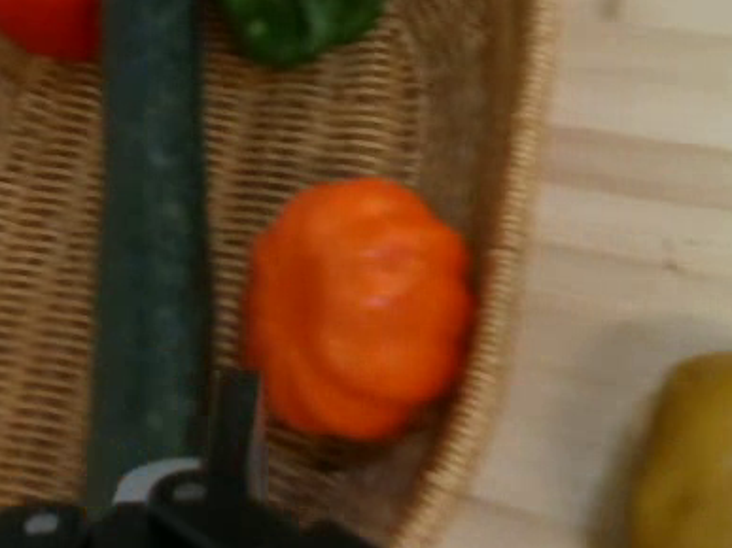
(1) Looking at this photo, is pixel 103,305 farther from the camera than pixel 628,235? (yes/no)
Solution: No.
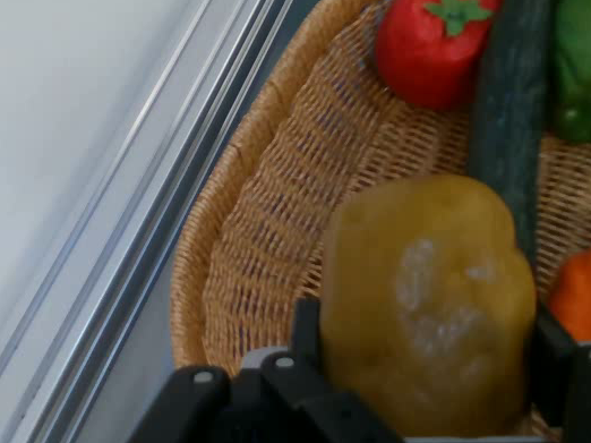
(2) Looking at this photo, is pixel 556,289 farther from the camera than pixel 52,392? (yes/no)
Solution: No.
